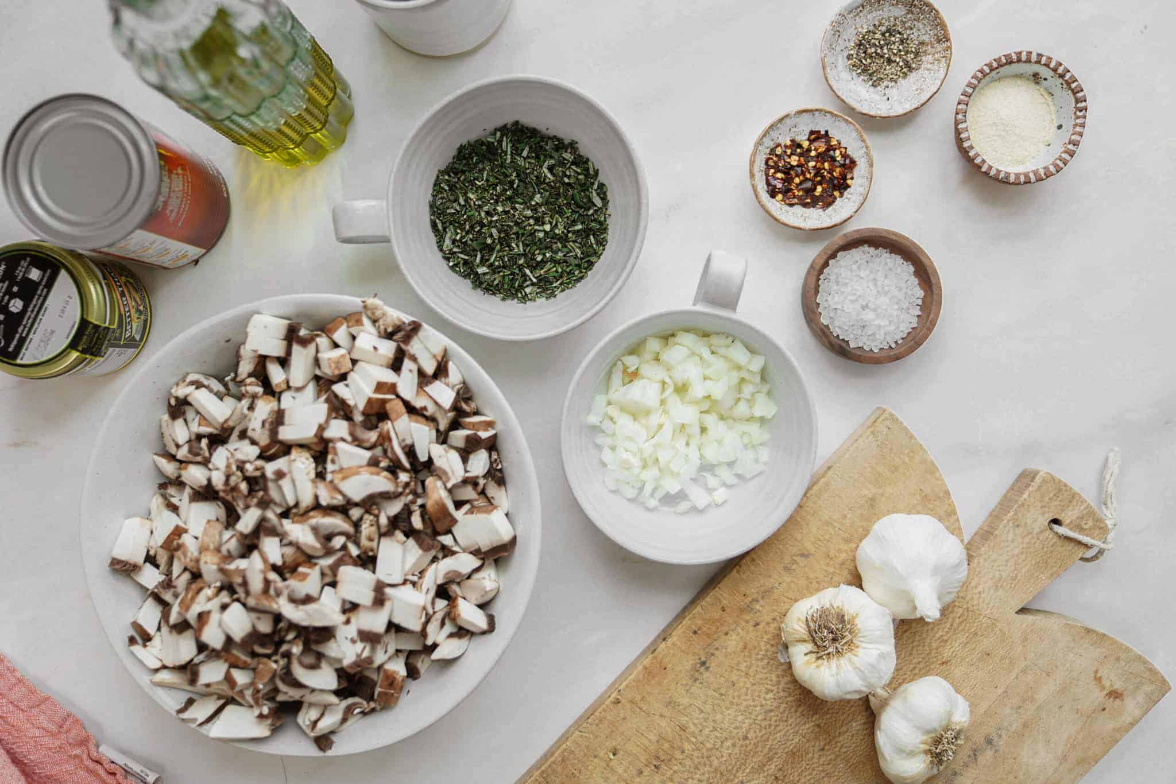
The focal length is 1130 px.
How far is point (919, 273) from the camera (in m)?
0.597
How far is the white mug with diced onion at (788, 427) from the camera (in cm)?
57.2
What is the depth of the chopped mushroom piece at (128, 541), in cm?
51.4
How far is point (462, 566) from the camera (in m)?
0.513
